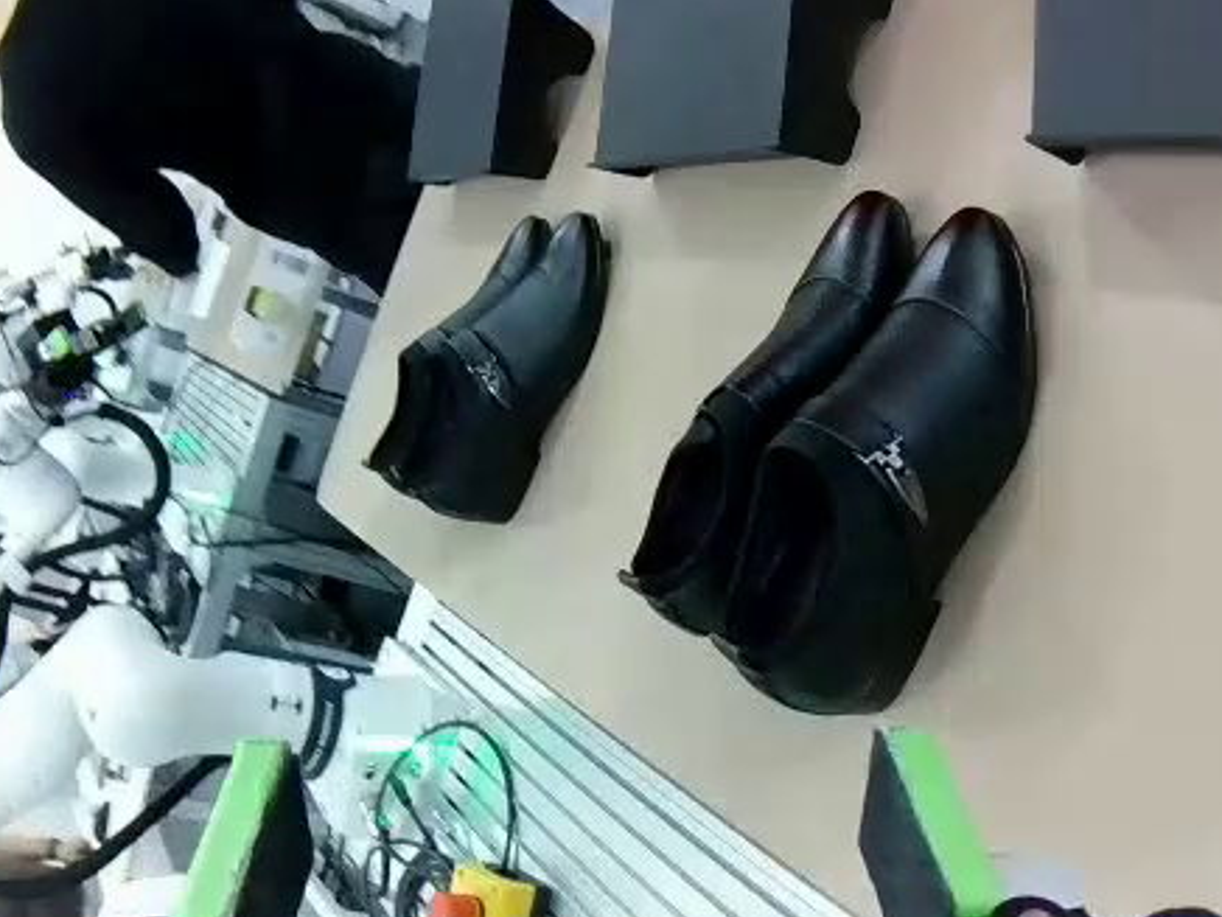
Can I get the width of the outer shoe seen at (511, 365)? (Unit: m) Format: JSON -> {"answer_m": 0.105}
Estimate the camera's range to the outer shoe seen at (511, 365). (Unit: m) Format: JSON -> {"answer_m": 0.801}
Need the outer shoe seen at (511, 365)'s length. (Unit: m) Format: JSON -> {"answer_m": 0.272}
